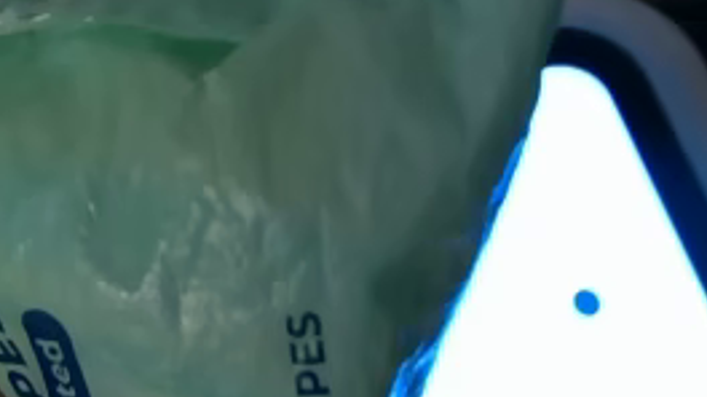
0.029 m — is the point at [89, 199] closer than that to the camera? No
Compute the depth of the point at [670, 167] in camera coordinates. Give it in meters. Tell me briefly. Somewhere near 0.146 m.
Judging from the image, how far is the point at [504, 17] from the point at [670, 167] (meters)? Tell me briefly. Around 0.088 m.
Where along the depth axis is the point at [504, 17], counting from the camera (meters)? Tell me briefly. 0.067 m.
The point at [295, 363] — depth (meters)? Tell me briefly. Depth: 0.062 m.
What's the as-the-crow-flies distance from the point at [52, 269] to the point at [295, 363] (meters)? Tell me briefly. Roughly 0.019 m in a straight line.
